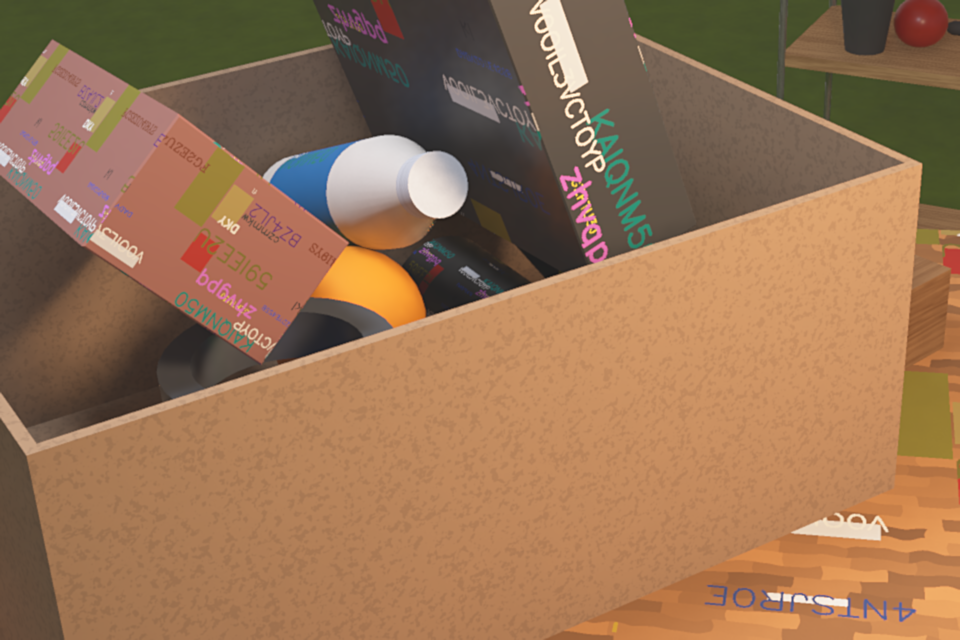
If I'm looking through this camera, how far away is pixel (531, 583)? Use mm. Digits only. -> 717
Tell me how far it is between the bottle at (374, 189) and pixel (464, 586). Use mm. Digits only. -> 196
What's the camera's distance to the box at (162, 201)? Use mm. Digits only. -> 676
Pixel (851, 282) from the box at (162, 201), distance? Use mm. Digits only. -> 299
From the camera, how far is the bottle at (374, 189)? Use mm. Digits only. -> 787
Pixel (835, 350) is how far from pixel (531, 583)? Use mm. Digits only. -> 173
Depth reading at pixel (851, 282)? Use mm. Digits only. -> 747
